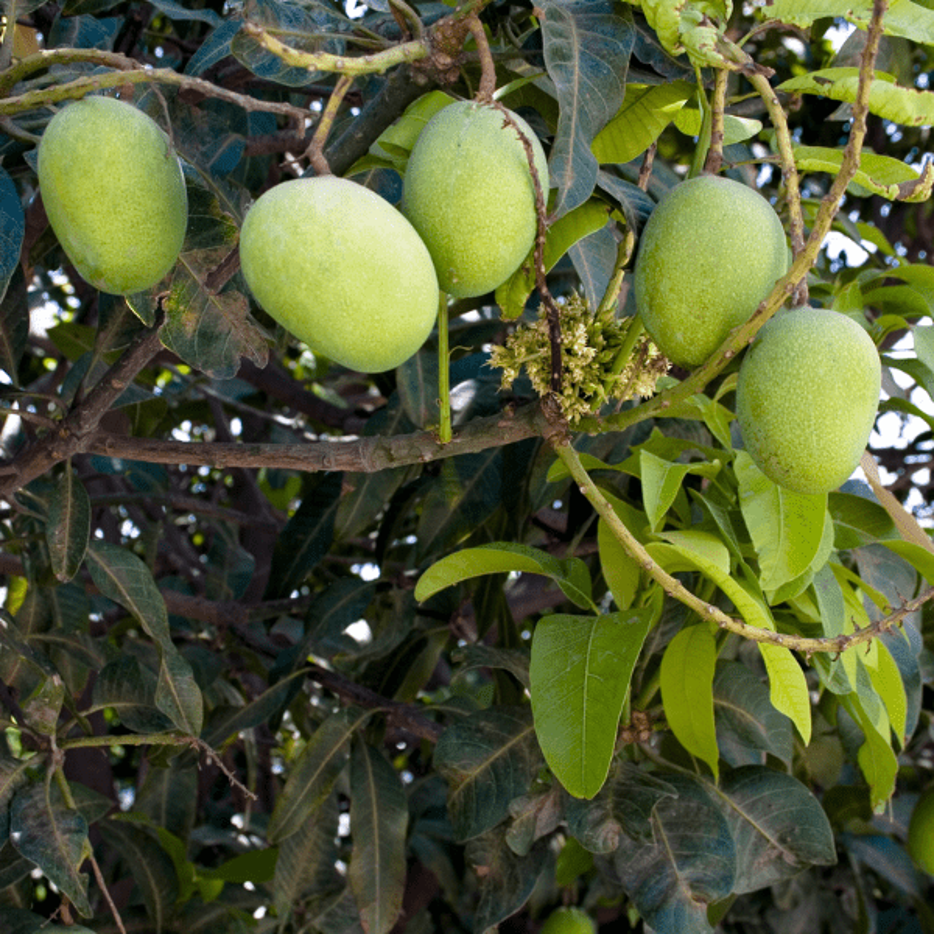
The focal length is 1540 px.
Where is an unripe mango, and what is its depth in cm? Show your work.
Position in the image: (112, 193)
Edges: (84, 98), (142, 290)
Size in the image = sqrt((142 - 84)**2 + (290 - 98)**2) = 201 px
Real size ~ 9.8 cm
Depth = focal length * real size / size in the image = 1540 * 9.8 / 201 = 75.1 cm
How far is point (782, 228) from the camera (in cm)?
77.0
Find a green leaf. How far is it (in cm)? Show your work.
Position in the image: (582, 691)
Edges: (567, 790), (595, 617)
Size in the image = sqrt((595 - 567)**2 + (790 - 617)**2) = 175 px
Real size ~ 10.7 cm
Depth = focal length * real size / size in the image = 1540 * 10.7 / 175 = 94.2 cm
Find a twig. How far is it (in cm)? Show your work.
Position in the image: (327, 126)
Edges: (315, 173), (343, 75)
Size in the image = sqrt((343 - 315)**2 + (173 - 75)**2) = 102 px
Real size ~ 4.8 cm
Depth = focal length * real size / size in the image = 1540 * 4.8 / 102 = 72.5 cm
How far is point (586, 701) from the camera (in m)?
0.936
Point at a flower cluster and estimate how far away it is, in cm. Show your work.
Position in the image: (582, 360)
Edges: (494, 349), (667, 369)
Size in the image = sqrt((667 - 494)**2 + (369 - 349)**2) = 174 px
Real size ~ 9.9 cm
Depth = focal length * real size / size in the image = 1540 * 9.9 / 174 = 87.6 cm
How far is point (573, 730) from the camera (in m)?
0.931
